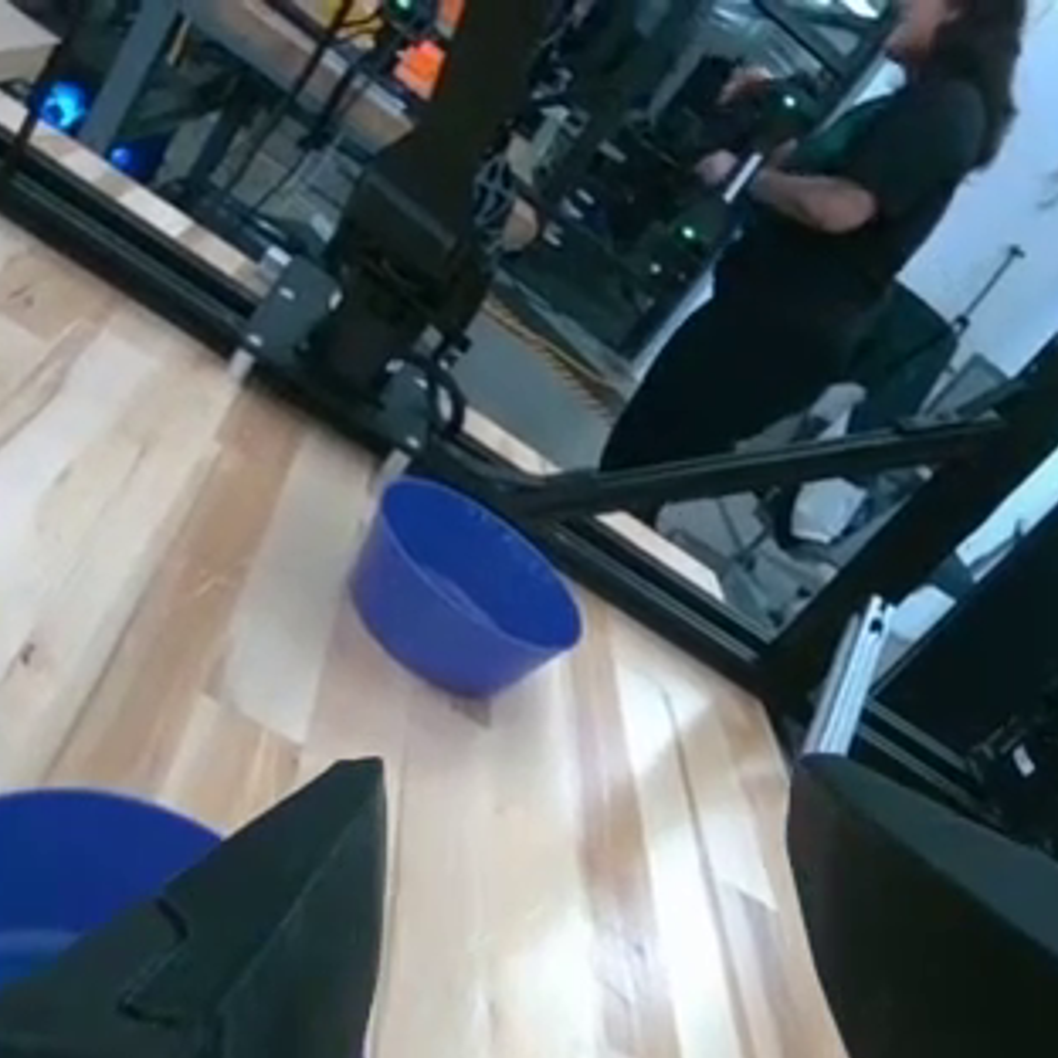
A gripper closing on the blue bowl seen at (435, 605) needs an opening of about 105 mm.
